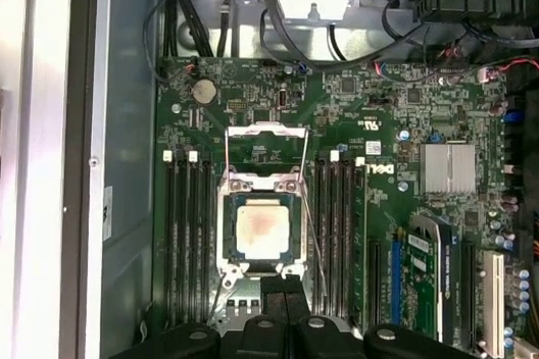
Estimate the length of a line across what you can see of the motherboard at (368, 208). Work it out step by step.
Actual size ~ 31.0 cm
Opposite edges: (153, 201), (513, 214)
Size in the image = sqrt((513 - 153)**2 + (214 - 201)**2) = 360 px
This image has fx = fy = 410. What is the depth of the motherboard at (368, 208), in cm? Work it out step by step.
Distance from the camera = focal length * actual size / size in the image = 410 * 31.0 / 360 = 35.3 cm
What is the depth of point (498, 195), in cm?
35.0
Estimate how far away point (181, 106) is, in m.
0.34
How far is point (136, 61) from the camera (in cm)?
28.8
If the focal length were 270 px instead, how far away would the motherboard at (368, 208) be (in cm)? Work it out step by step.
Distance from the camera = focal length * actual size / size in the image = 270 * 31.0 / 360 = 23.2 cm
